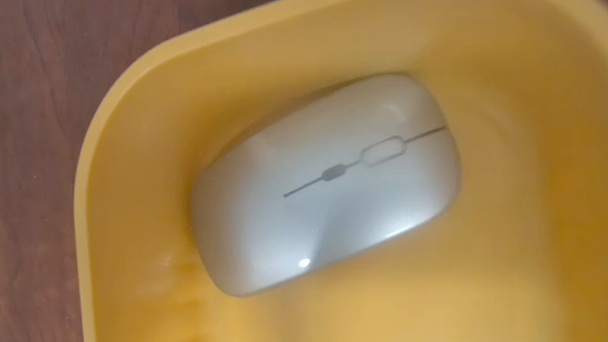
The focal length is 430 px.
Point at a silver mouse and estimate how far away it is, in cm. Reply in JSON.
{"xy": [344, 175], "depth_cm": 15.7}
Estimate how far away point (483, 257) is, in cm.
16.3
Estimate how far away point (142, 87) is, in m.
0.144
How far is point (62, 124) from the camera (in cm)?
24.7
